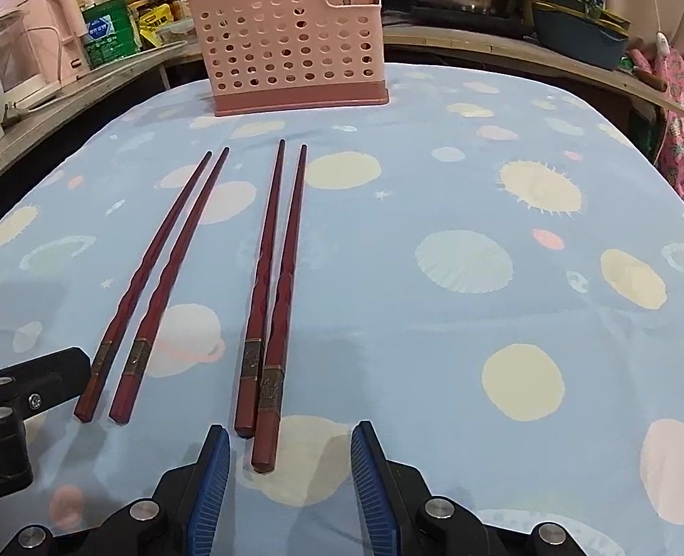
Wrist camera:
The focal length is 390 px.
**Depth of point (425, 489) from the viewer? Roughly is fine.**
0.08 m.

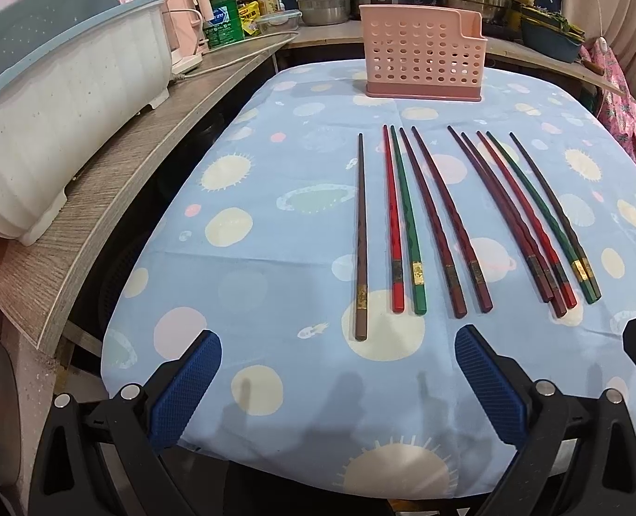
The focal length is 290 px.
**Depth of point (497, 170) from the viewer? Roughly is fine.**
0.25 m.

